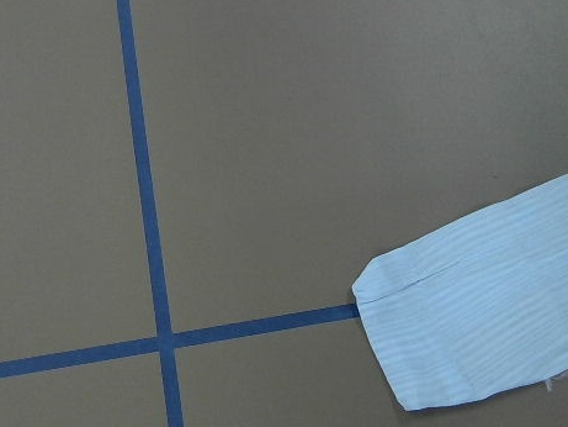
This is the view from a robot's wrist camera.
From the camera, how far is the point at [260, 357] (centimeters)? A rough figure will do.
Approx. 39 centimeters.
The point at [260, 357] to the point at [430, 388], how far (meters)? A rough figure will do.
Approx. 0.12 meters.
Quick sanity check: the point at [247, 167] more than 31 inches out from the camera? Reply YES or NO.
NO.
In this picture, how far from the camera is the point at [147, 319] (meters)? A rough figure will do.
Approx. 0.39 meters.
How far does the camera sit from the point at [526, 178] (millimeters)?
Approx. 442 millimeters.
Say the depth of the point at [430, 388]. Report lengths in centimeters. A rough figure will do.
Approx. 39 centimeters.
